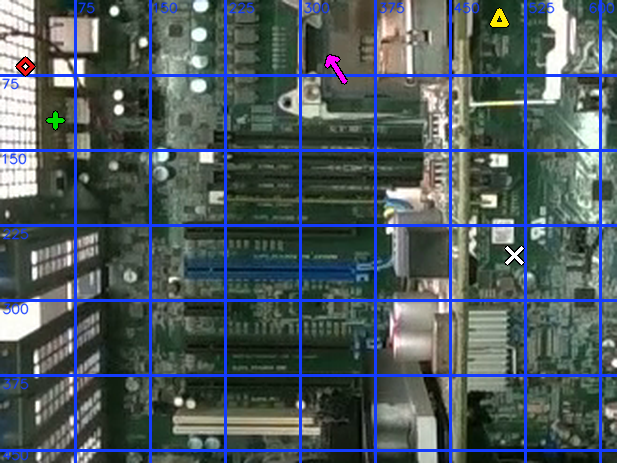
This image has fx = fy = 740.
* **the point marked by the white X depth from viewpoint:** 38.9 centimeters
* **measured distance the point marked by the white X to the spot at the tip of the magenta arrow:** 14.4 centimeters
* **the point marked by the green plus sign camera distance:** 37.6 centimeters
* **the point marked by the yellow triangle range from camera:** 37.7 centimeters
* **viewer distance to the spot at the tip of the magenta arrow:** 38.2 centimeters
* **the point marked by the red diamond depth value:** 34.5 centimeters
